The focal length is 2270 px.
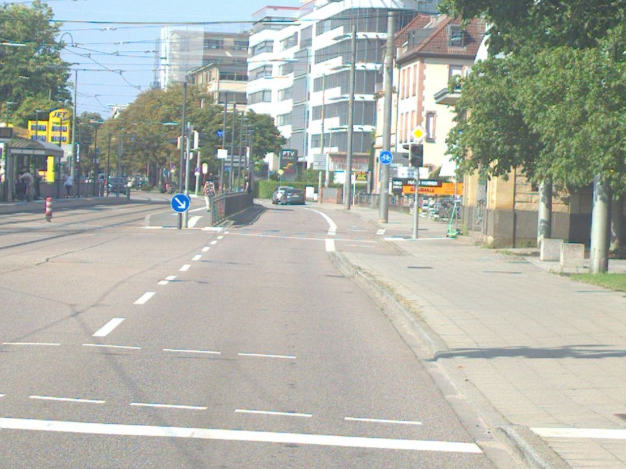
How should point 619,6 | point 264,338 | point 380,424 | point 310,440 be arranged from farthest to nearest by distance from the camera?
point 619,6, point 264,338, point 380,424, point 310,440

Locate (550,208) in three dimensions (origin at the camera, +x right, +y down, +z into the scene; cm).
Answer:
(645, -70, 6176)

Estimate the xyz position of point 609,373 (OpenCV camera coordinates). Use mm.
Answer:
(2489, 1164, 19060)

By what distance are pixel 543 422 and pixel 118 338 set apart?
6752mm

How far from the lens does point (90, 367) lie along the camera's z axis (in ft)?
57.7

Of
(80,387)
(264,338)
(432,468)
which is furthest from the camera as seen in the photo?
(264,338)

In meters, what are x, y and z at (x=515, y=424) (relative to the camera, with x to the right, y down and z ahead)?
(1.34, 1.25, 15.03)

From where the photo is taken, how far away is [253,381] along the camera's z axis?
17065 mm

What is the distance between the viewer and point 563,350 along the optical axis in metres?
20.9

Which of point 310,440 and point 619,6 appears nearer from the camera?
point 310,440

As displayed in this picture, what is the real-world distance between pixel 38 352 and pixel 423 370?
10.6 feet

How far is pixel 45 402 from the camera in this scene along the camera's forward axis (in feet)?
48.5

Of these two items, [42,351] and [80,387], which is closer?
[80,387]

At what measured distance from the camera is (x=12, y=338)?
20483mm

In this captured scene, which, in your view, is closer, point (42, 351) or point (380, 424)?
point (380, 424)

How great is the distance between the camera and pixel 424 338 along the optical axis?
23.6 metres

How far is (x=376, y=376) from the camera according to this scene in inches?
724

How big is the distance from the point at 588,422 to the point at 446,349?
7.21 metres

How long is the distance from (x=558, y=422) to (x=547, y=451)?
2.26m

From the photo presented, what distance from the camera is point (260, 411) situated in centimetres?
1510

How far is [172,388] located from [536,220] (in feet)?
152

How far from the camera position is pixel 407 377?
18464mm

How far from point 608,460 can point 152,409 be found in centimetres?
369
